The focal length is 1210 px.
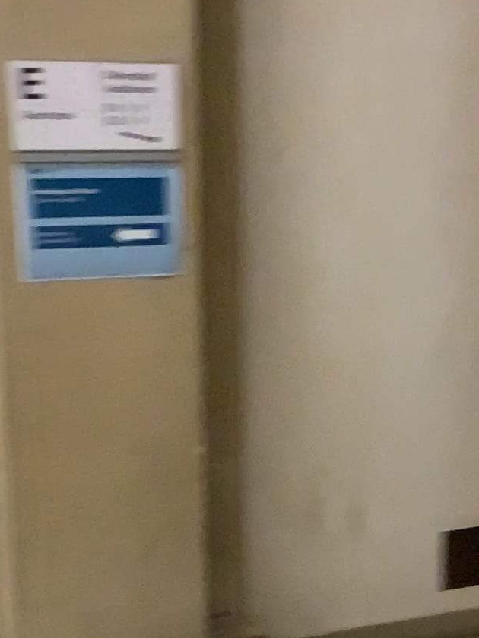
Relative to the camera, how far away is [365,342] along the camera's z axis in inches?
149

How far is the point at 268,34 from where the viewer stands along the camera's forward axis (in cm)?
355

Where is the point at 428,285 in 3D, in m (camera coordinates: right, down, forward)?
(0.59, -0.10, 3.86)

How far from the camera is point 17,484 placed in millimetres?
3075

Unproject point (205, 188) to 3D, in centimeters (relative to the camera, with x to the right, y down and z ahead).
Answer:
(-9, -35, 340)

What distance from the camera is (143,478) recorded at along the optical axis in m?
3.22

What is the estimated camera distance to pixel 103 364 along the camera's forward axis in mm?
3135

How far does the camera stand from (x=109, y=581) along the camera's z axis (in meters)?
3.21

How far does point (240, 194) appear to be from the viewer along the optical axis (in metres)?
3.54

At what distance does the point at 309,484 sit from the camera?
3.74m

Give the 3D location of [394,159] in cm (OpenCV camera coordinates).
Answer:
(47, -48, 377)

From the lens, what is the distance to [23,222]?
301cm
